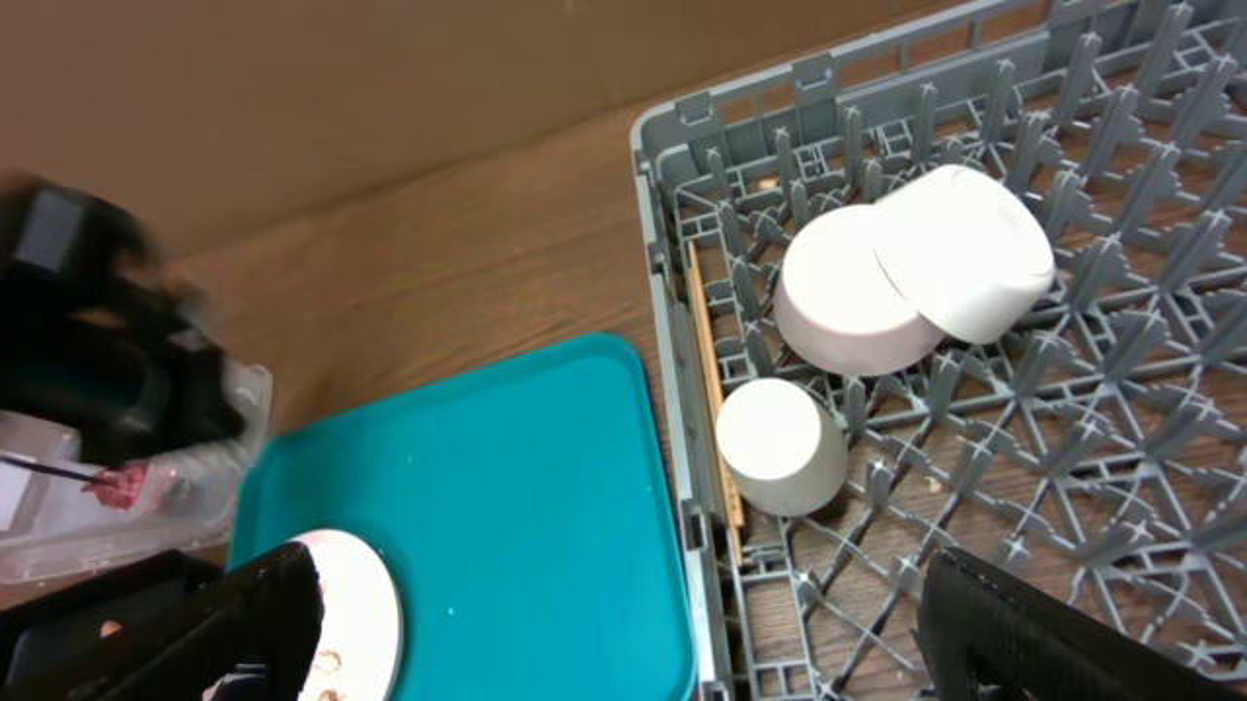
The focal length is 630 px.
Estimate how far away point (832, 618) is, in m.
0.39
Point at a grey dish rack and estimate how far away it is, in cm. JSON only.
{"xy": [1049, 454], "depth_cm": 37.5}
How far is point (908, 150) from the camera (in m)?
0.52
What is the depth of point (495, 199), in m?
0.69
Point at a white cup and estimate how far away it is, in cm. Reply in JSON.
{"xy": [776, 435], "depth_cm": 33.8}
